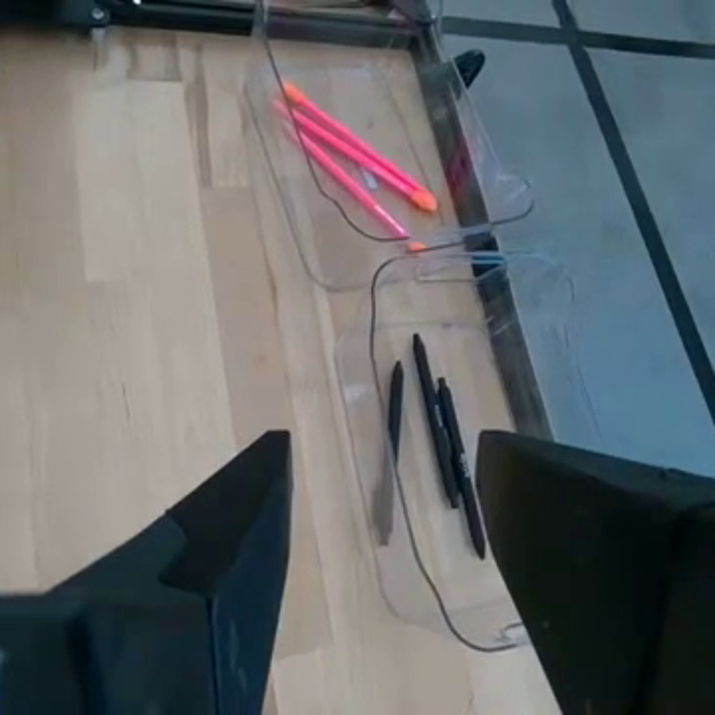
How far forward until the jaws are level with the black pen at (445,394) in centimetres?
39.8 cm
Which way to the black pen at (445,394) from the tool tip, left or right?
right
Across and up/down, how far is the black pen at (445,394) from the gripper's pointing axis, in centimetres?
right by 9.5 cm, then down by 16.4 cm
